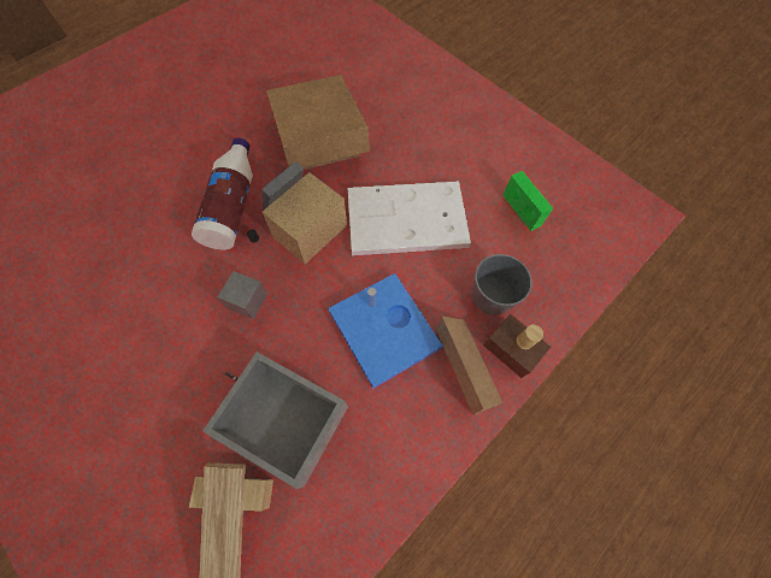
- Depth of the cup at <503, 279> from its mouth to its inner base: 6 cm
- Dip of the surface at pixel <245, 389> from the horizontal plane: 88°
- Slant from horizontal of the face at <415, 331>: 0°
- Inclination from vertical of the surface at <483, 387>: 38°
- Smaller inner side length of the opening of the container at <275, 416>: 10 cm
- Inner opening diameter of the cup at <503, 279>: 8 cm
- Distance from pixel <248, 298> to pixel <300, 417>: 18 cm
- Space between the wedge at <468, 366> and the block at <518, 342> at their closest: 1 cm
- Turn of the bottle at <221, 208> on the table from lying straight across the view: 85°
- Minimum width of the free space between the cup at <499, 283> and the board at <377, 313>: 8 cm
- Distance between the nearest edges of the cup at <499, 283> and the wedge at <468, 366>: 3 cm
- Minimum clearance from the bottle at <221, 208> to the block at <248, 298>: 6 cm
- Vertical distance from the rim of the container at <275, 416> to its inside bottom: 5 cm
